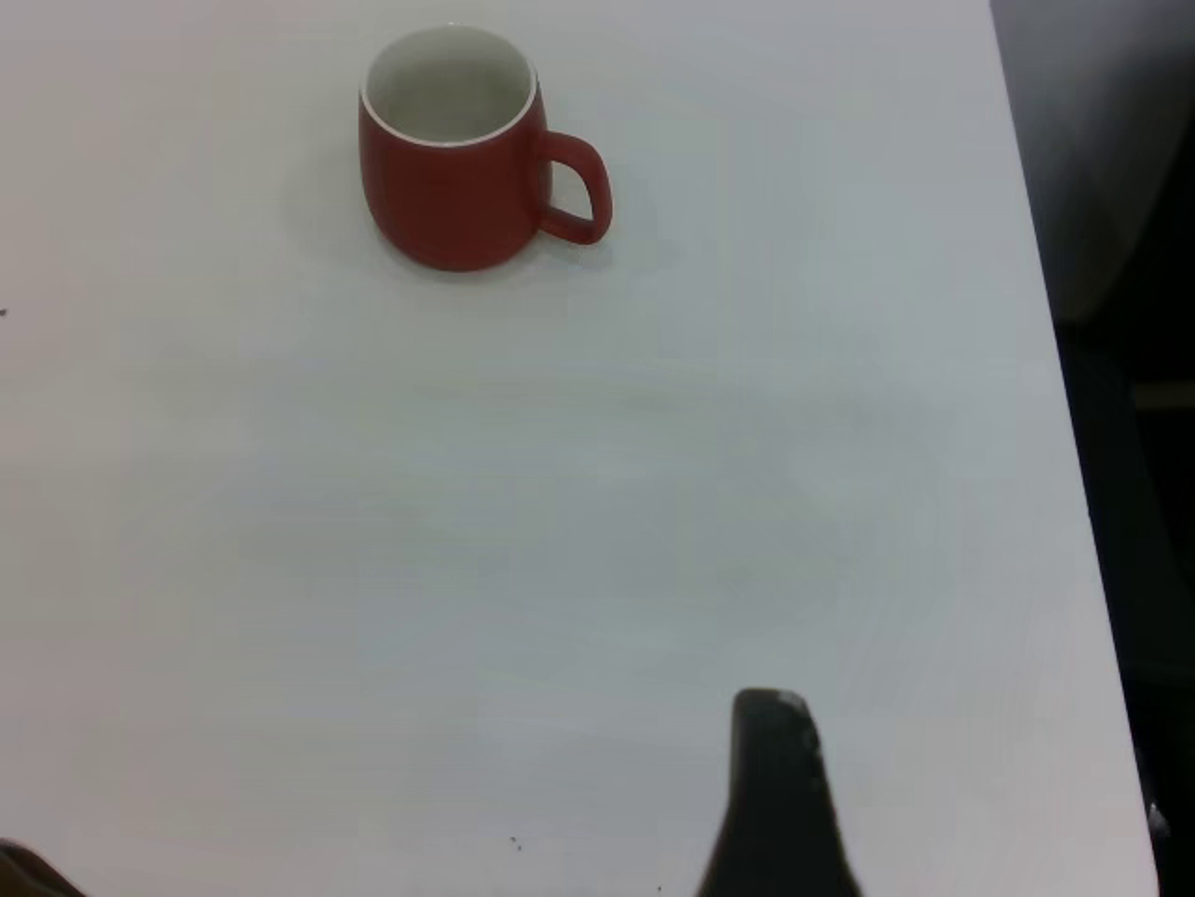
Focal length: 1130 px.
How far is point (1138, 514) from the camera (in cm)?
75.4
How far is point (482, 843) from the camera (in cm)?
45.2
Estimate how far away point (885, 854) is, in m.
0.454
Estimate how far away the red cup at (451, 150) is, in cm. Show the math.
True span ~ 9.3 cm
Endpoints: (361, 172), (548, 127)
Span in the image = sqrt((548 - 361)**2 + (172 - 127)**2) = 192 px
Distance from the camera = focal length * true span / span in the image = 1130 * 9.3 / 192 = 54.7 cm
